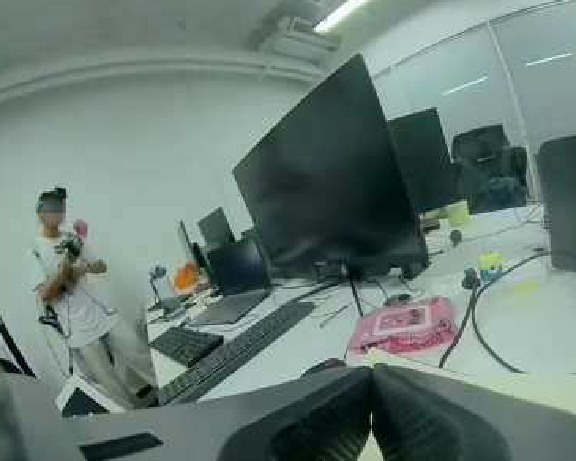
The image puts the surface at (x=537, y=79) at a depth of 1387 mm.
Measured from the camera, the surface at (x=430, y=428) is 51 mm away.
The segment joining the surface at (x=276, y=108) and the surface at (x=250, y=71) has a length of 646 mm.
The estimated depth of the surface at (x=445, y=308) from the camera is 325 mm.
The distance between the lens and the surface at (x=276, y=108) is 3425 mm.
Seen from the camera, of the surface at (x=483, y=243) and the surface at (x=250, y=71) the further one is the surface at (x=250, y=71).
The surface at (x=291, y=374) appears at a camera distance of 399 mm.
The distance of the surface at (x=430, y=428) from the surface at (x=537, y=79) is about 3220 mm.
